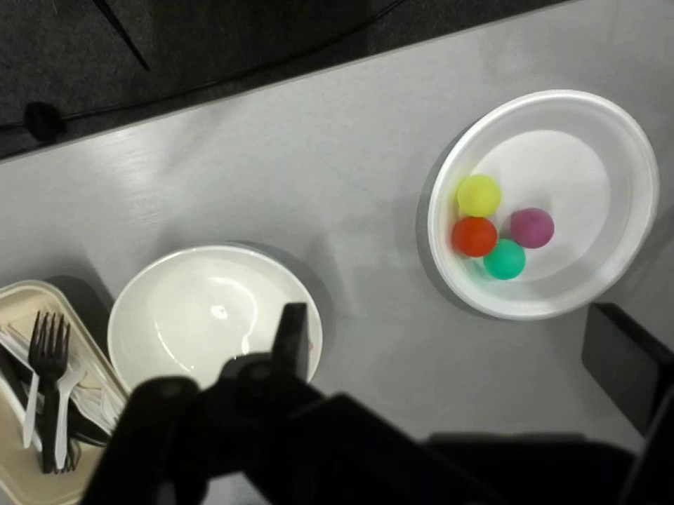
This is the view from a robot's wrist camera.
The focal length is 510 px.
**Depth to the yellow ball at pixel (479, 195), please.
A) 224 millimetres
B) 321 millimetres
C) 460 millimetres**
C

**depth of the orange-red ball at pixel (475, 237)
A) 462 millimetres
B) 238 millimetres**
A

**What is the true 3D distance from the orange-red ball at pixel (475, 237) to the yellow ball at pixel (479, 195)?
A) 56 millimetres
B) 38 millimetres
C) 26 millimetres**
B

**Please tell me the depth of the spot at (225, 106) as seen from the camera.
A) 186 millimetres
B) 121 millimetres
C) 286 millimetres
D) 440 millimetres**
D

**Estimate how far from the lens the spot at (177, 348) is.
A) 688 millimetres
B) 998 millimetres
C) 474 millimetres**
C

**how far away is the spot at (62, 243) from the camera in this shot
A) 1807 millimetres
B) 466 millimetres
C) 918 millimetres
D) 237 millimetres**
B

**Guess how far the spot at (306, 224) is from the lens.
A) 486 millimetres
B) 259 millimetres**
A

